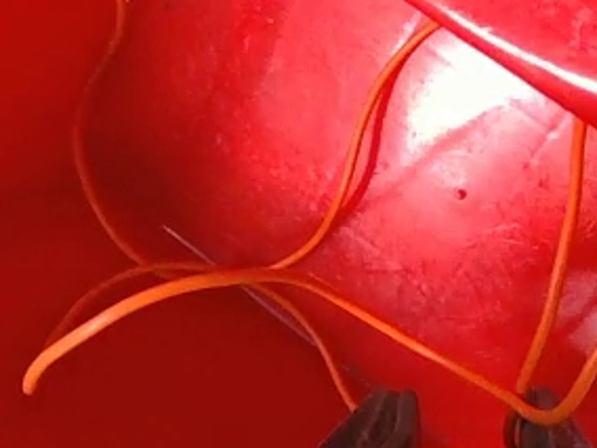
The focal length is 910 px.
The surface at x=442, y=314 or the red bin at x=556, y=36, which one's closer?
The red bin at x=556, y=36
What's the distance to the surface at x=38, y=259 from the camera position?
18.8 cm
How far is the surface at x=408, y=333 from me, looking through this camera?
18.5 cm
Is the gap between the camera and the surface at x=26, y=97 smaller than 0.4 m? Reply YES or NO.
YES
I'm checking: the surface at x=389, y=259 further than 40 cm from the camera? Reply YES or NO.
NO
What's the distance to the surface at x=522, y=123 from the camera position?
16.1 cm
